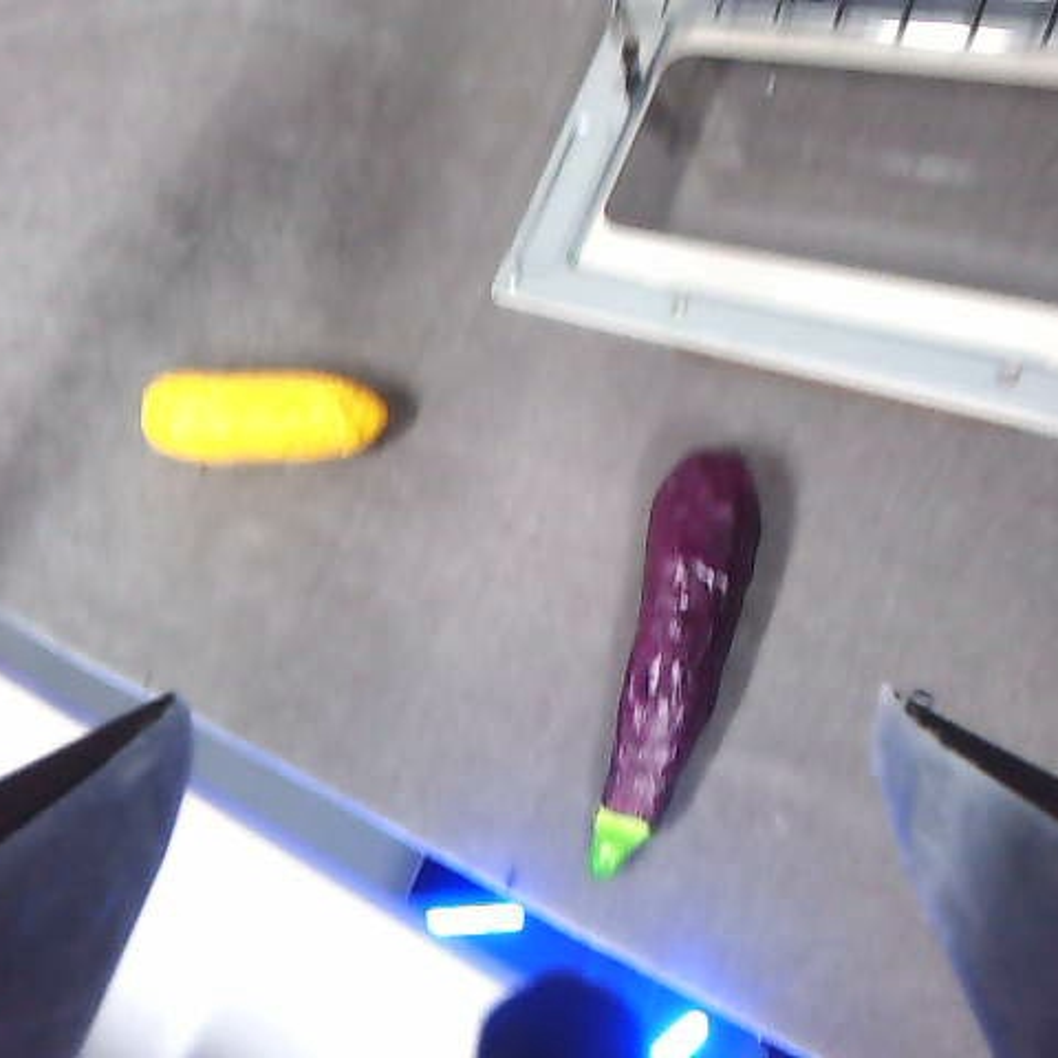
I need the length of the eggplant at (702, 530).
5.8 inches
Would you mind estimating how wide the eggplant at (702, 530) is?
1.4 inches
